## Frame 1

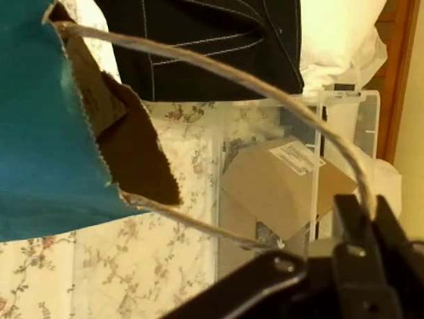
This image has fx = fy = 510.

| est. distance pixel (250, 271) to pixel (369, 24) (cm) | 138.0 |
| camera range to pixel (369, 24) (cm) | 137.2 |
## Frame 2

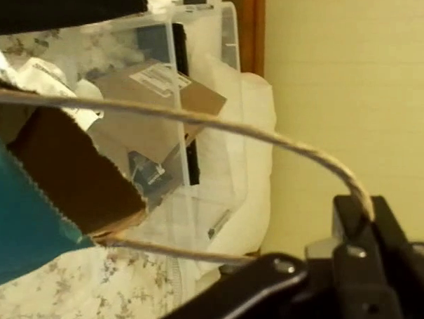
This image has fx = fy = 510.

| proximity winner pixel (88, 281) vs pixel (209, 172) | pixel (88, 281) |
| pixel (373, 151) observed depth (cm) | 172.7 |
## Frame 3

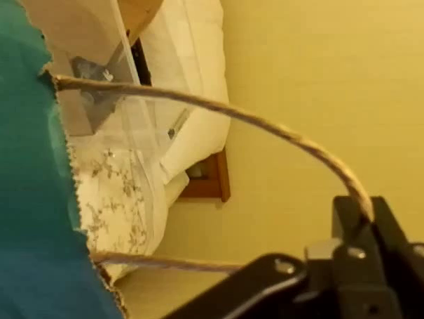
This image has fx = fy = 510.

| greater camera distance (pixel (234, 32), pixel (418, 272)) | pixel (234, 32) |
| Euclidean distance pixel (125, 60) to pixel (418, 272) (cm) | 101.4 |
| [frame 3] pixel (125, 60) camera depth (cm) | 107.7 |
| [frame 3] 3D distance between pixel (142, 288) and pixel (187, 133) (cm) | 57.1 |
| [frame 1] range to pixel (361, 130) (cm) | 143.1 |
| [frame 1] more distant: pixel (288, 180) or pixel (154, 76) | pixel (288, 180) |
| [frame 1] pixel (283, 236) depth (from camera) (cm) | 109.6 |
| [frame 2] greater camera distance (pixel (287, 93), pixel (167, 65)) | pixel (287, 93) |
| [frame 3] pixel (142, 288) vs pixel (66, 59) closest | pixel (66, 59) |
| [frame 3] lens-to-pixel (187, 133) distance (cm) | 149.4 |
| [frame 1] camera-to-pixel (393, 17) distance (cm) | 198.5 |
